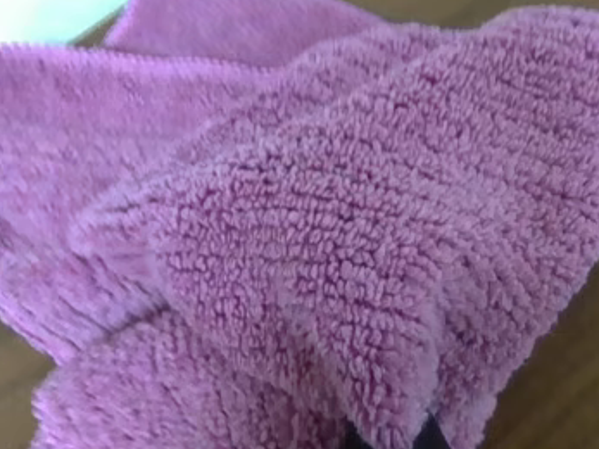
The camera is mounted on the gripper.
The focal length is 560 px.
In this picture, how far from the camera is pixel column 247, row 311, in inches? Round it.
4 in

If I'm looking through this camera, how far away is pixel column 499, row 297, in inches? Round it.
4 in

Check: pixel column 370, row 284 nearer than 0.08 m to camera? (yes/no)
No

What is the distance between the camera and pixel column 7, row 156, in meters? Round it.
0.18 m

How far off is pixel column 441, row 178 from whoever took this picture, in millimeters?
105 mm

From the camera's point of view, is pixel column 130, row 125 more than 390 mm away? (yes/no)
No

